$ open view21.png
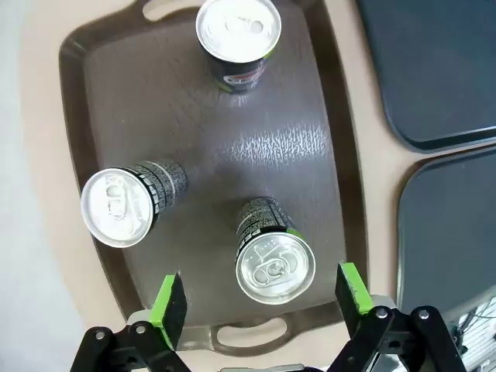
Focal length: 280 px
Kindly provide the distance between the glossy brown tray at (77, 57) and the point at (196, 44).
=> ~13.7cm
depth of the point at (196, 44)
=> ~25.8cm
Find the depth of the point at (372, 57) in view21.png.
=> ~26.7cm
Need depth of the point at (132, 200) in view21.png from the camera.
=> ~16.7cm
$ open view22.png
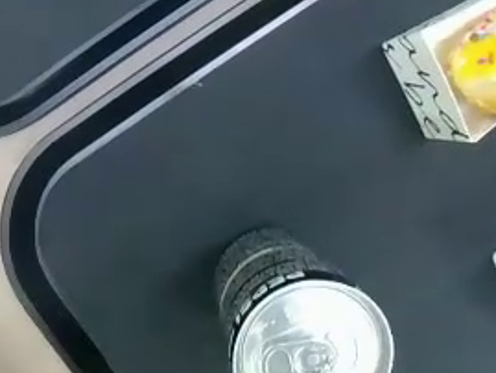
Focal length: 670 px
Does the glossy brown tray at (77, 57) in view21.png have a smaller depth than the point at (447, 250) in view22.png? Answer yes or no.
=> yes
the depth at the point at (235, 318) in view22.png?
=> ~21.9cm
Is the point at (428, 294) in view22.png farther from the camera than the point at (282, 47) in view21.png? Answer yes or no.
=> yes
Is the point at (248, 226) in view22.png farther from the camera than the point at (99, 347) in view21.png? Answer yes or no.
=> yes
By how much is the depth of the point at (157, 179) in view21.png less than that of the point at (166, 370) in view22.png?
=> 12.7cm
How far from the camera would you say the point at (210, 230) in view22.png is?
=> ~31.4cm
